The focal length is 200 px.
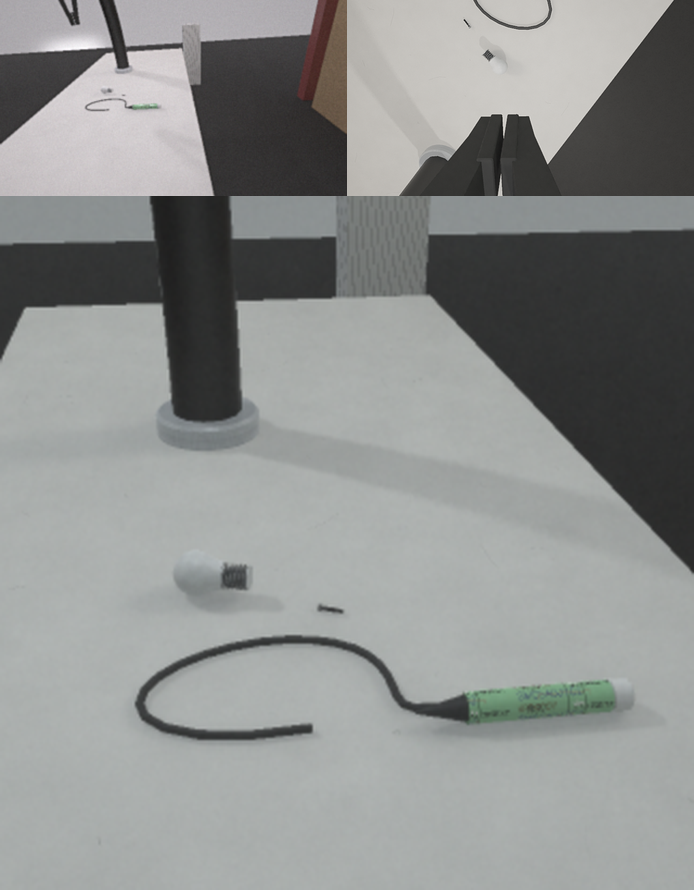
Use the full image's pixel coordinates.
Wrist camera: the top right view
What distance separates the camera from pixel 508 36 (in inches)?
13.35

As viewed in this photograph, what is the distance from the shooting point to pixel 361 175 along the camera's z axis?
19.43 inches

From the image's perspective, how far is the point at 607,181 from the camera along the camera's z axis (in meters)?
1.304

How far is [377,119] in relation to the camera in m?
0.426

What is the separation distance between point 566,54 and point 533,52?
58 millimetres

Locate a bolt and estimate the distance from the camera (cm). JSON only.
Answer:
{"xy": [467, 23], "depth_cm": 33.2}

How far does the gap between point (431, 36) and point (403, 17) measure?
5.2 cm

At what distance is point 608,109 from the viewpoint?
43.47 inches

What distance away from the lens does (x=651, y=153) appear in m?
1.196

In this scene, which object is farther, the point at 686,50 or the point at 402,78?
the point at 686,50

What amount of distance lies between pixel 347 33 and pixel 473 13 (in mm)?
233

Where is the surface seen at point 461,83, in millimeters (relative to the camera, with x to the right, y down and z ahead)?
(-112, -27, 380)

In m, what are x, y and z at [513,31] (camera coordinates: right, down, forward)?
(-0.011, -0.113, 0.335)

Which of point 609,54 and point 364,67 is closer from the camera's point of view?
point 609,54

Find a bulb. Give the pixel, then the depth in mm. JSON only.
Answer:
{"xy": [496, 63], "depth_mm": 333}

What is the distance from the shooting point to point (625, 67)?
3.304ft

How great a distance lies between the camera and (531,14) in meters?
0.322

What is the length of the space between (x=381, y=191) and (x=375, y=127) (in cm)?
19.2
